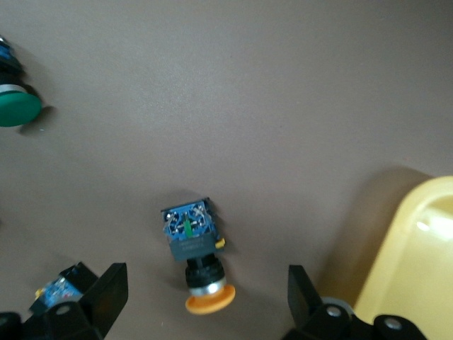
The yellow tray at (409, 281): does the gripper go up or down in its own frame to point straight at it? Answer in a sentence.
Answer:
For pointing at the yellow tray at (409, 281), the required vertical shift in gripper coordinates is down.
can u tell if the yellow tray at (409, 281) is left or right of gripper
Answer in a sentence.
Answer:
Aligning the TCP with the yellow tray at (409, 281) requires a shift to the right.
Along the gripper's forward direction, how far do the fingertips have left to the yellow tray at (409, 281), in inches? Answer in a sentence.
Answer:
The forward distance from the fingertips along the approach axis to the yellow tray at (409, 281) is 1.8 in.
